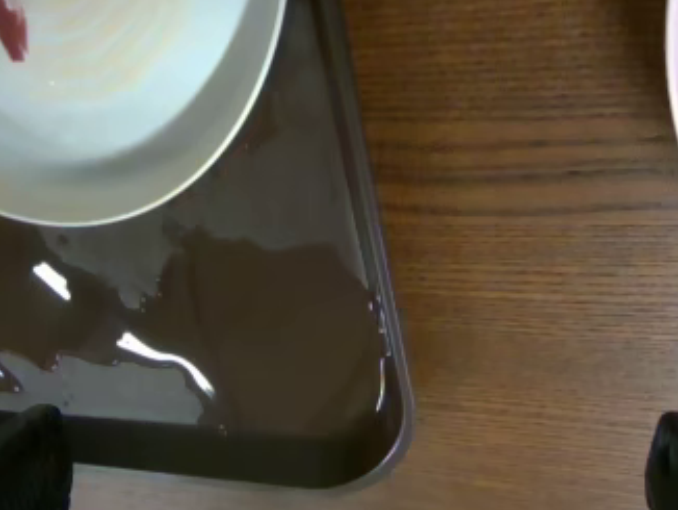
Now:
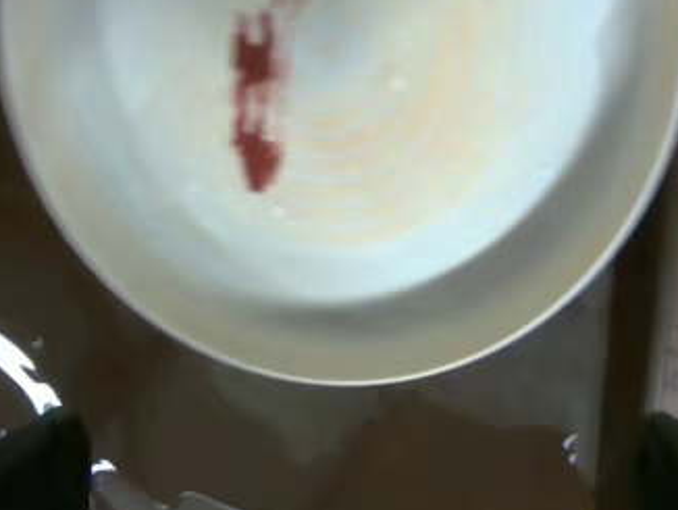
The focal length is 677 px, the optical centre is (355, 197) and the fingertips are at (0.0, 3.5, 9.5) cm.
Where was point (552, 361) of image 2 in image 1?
[303, 177]
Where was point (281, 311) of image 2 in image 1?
[75, 168]
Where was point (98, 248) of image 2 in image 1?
out of view
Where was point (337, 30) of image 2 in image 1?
out of view
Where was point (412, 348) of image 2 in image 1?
[171, 173]
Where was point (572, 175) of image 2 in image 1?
out of view
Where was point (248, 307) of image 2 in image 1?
[49, 171]
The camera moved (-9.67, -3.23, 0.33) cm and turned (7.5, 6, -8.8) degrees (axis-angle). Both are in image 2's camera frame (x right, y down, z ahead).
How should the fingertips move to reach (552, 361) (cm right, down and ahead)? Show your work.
In image 1: (303, 177)
Lens distortion: small
Without the rotation = (303, 177) rotated by (-7.5, -6, 8.8) degrees = (228, 253)
Disparity in x = 228 - 552 = -324 px
Pixels from centre = 228 - 355 = -127 px
Depth = (focal length * move right - pixels from centre * move ahead) / disparity = (677 * (-9.67) - (-127) * 0.33) / (-324) = (-6546.59 - (-41.91)) / (-324) = -6504.68 / (-324) = 20.1 cm
Right of the camera = (x - centre x) * depth / focal length = (552 - 355) * 20.1 / 677 = 5.8 cm
Down from the camera = (y - centre y) * depth / focal length = (361 - 197) * 20.1 / 677 = 4.9 cm
Offset = (right, down, depth) - fingertips = (5.8, 4.9, 20.1) - (0.0, 3.5, 9.5) = (5.8, 1.4, 10.6) cm
Between the fingers? no
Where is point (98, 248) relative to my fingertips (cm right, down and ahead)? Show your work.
In image 1: out of view, so can't triangulate
Estimated depth: about 20.7 cm
Right of the camera = (x - centre x) * depth / focal length = (98 - 355) * 20.7 / 677 = -7.9 cm
Down from the camera = (y - centre y) * depth / focal length = (248 - 197) * 20.7 / 677 = 1.6 cm
Offset = (right, down, depth) - fingertips = (-7.9, 1.6, 20.7) - (0.0, 3.5, 9.5) = (-7.9, -1.9, 11.2) cm
Between the fingers? no
